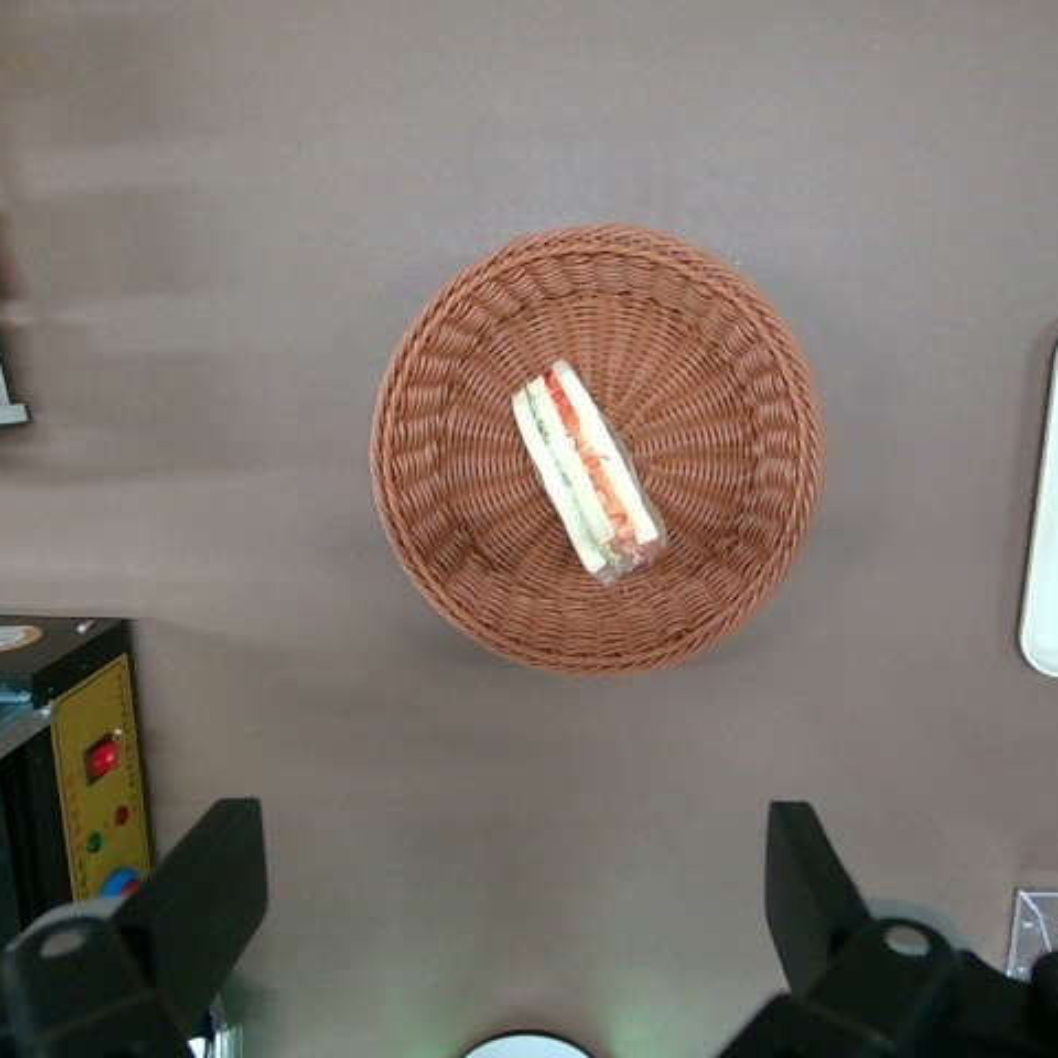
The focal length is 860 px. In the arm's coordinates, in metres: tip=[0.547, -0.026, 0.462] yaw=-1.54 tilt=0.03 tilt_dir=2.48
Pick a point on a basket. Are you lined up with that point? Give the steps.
Basket: pixel (459, 554)
Going straight down, the gripper lands at: (574, 515)
Error right in the picture ≈ -0.084 m
Error up in the picture ≈ -0.041 m
Picture right, in the arm's axes = (cos(yaw), sin(yaw)) = (cos(-1.54), sin(-1.54)) = (0.031, -1.000)
Picture up, in the arm's axes = (-sin(yaw), cos(yaw)) = (1.000, 0.031)
Move = error right × picture right + error up × picture up = -0.084 × (0.031, -1.000) + (-0.041) × (1.000, 0.031) = (-0.044, 0.083) m
Goal = tip + move = (0.547, -0.026) + (-0.044, 0.083) = (0.503, 0.057) m
Distance to move = √((-0.044)² + 0.083²) = 0.094 m
Lined up (within 0.02 m)? 0.094 ≥ 0.02, so no
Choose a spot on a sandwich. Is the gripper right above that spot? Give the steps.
Sandwich: pixel (585, 468)
Going straight down, the gripper lands at: (574, 515)
Error right in the picture ≈ 0.007 m
Error up in the picture ≈ 0.027 m
Picture right, in the arm's axes = (cos(yaw), sin(yaw)) = (cos(-1.54), sin(-1.54)) = (0.031, -1.000)
Picture up, in the arm's axes = (-sin(yaw), cos(yaw)) = (1.000, 0.031)
Move = error right × picture right + error up × picture up = 0.007 × (0.031, -1.000) + 0.027 × (1.000, 0.031) = (0.027, -0.006) m
Goal = tip + move = (0.547, -0.026) + (0.027, -0.006) = (0.574, -0.032) m
Distance to move = √(0.027² + (-0.006)²) = 0.028 m
Lined up (within 0.02 m)? 0.028 ≥ 0.02, so no
